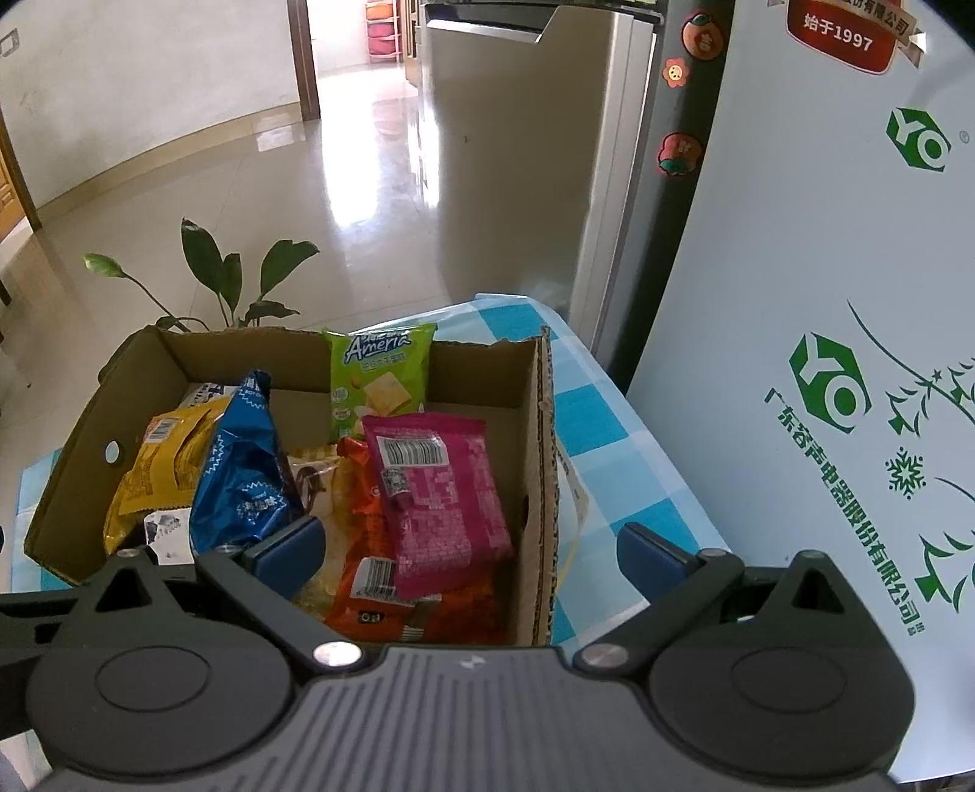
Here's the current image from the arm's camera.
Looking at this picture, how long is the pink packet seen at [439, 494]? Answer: around 8.4 centimeters
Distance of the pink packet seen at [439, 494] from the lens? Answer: around 20.0 centimeters
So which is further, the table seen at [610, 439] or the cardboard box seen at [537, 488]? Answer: the table
